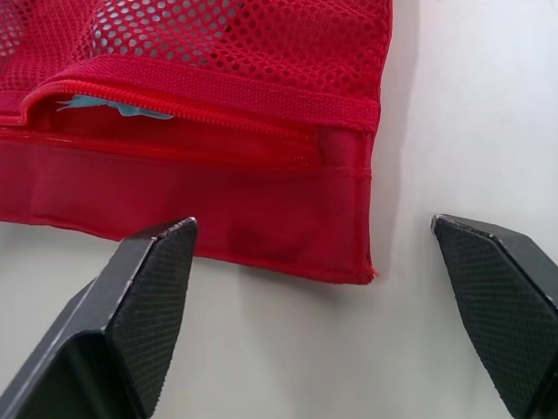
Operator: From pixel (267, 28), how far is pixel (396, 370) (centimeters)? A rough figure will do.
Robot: Approximately 11 cm.
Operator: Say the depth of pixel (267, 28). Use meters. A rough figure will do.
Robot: It's roughly 0.12 m from the lens.
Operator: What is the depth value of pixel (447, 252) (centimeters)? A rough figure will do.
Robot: The depth is 9 cm.
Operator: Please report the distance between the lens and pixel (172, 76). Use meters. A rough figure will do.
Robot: 0.11 m, roughly.
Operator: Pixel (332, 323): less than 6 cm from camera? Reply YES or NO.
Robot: NO.
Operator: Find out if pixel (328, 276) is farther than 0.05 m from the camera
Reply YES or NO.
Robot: YES.
